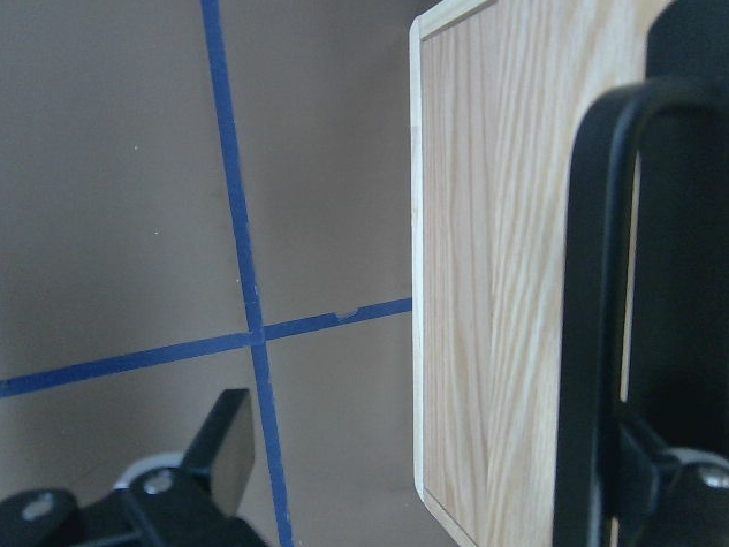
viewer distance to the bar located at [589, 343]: 4.9 inches
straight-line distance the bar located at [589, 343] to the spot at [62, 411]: 11.6 inches
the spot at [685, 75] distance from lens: 5.4 inches
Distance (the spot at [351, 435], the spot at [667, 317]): 10.6 inches
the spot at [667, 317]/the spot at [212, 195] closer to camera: the spot at [667, 317]
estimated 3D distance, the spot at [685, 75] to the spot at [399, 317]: 10.1 inches
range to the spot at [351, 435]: 14.7 inches
